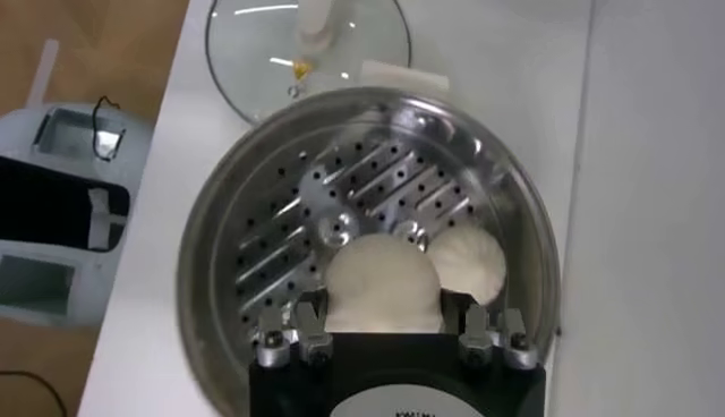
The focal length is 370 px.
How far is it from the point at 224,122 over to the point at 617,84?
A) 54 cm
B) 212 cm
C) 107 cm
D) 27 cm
A)
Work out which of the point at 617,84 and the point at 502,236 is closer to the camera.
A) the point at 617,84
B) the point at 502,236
B)
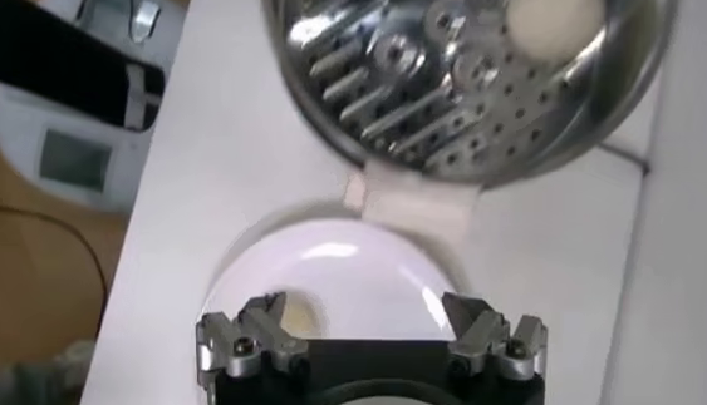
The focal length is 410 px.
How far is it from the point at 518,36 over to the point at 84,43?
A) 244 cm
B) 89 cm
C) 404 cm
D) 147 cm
B)
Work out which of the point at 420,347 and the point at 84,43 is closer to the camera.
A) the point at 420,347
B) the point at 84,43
A)
